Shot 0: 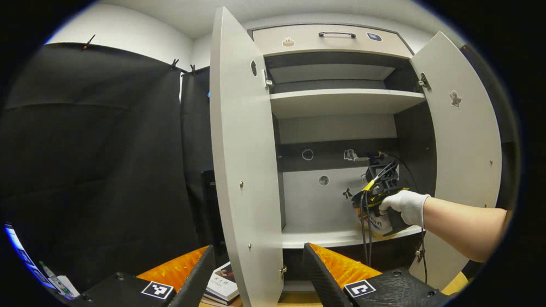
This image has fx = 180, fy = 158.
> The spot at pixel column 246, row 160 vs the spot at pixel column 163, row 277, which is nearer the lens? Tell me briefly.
Looks like the spot at pixel column 163, row 277.
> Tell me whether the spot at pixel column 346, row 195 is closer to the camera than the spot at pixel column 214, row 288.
no
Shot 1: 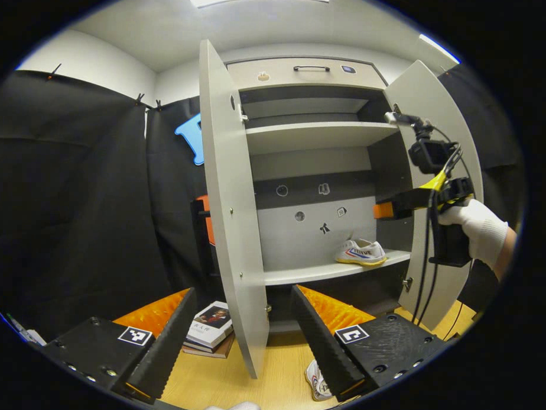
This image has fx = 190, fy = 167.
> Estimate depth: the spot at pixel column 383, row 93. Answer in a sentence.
That's 43.4cm.
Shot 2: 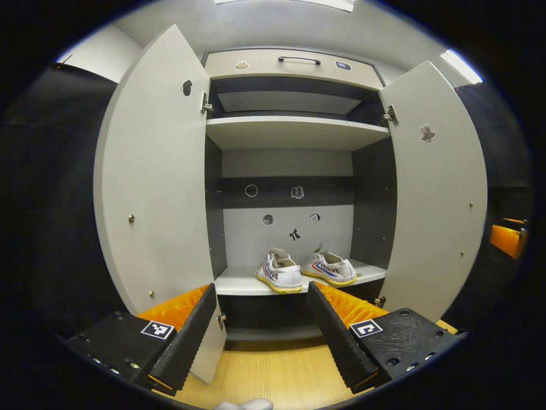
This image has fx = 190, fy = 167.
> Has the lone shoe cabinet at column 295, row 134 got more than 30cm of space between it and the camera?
yes
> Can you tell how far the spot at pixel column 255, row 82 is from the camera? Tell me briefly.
Roughly 36.6cm from the viewpoint.
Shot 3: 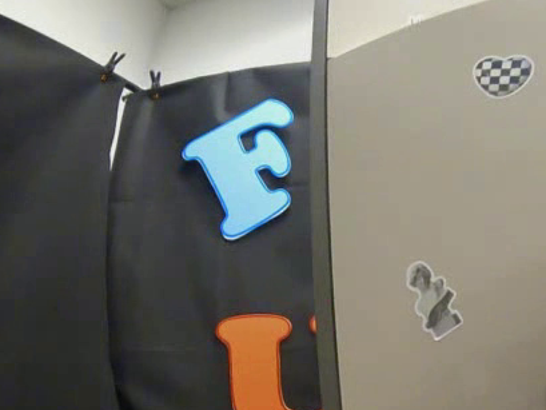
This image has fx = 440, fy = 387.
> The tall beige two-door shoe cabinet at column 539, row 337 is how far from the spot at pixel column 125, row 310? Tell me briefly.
Approximately 92.8cm.
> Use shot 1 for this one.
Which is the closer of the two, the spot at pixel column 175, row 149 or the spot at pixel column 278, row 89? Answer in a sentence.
I'd say the spot at pixel column 278, row 89.
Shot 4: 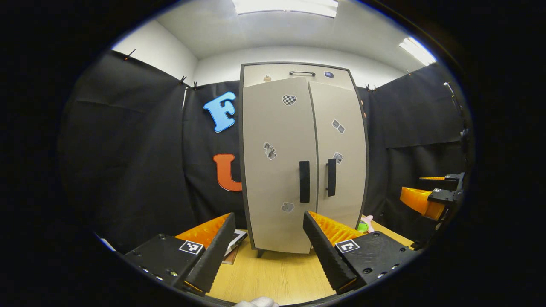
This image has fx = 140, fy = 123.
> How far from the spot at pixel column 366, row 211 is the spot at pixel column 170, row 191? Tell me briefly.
Roughly 163.1cm.
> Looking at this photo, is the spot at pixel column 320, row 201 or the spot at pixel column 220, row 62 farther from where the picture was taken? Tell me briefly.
The spot at pixel column 220, row 62.
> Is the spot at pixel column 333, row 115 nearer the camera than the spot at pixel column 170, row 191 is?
yes
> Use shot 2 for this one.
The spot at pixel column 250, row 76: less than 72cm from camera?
yes
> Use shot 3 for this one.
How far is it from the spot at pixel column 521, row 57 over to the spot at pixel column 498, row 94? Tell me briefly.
Best guess: 4.5cm.
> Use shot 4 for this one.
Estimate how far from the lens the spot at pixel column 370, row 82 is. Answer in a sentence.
The depth is 109.4cm.
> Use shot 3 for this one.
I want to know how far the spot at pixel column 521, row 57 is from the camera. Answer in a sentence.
The depth is 29.7cm.
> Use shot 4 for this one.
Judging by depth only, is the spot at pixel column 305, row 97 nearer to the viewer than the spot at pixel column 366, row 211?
yes
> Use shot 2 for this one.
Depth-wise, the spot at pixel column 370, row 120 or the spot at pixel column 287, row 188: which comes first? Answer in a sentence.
That's the spot at pixel column 370, row 120.
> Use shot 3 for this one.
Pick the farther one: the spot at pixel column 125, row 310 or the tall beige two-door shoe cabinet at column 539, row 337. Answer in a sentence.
It's the spot at pixel column 125, row 310.
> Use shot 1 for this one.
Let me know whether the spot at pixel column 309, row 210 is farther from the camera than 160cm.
no
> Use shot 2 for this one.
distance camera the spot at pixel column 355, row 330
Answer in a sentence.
The camera is 6.2cm from the spot at pixel column 355, row 330.
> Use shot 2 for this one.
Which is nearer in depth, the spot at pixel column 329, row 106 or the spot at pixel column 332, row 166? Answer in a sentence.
The spot at pixel column 329, row 106 is nearer.
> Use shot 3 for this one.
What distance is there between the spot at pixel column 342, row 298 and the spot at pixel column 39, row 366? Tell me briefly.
Around 70.3cm, point to point.
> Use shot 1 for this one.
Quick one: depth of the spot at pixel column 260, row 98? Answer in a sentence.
The depth is 50.6cm.
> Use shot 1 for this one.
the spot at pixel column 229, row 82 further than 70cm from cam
no
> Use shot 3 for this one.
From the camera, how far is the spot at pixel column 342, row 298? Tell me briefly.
35.2cm.
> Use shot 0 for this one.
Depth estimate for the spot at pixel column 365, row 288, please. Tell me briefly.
5.5cm, roughly.
